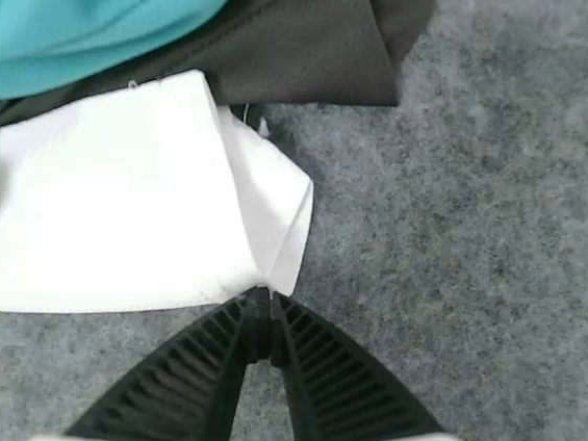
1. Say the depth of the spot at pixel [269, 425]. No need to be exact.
13 cm
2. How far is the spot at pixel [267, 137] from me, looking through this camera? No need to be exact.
14 cm
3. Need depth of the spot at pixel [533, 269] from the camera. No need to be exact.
14 cm
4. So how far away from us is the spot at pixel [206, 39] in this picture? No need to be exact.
14 cm
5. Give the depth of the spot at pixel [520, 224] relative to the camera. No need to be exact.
14 cm
